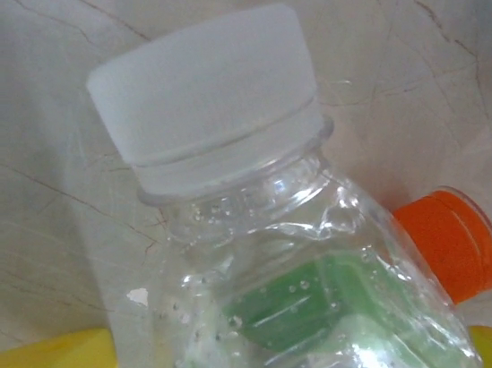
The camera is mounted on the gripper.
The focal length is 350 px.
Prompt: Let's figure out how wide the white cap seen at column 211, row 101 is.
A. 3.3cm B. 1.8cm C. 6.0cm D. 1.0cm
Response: A

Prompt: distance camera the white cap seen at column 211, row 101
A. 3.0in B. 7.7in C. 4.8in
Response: A

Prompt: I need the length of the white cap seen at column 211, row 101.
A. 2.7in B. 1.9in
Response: B

